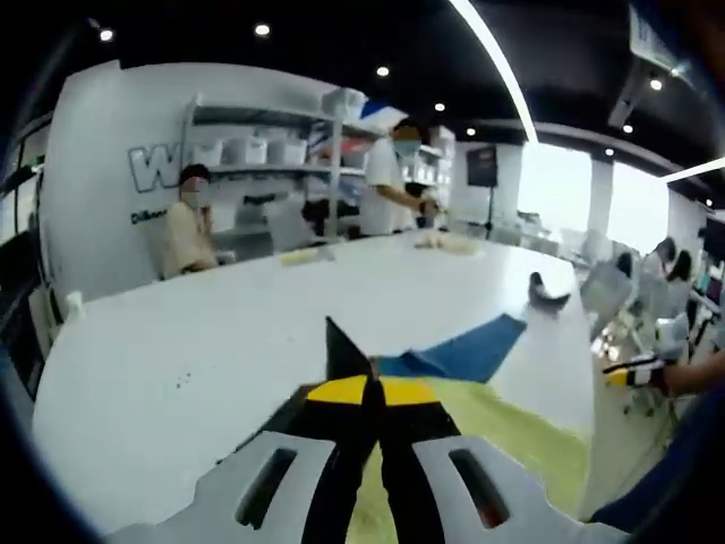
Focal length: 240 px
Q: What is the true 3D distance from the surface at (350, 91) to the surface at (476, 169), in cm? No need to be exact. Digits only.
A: 169
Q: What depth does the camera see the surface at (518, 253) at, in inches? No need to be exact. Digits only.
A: 58
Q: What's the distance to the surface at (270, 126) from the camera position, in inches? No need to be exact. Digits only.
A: 91
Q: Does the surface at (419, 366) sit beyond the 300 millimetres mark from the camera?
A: Yes
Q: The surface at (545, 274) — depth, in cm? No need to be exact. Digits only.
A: 103
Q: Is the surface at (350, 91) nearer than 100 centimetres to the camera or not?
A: No
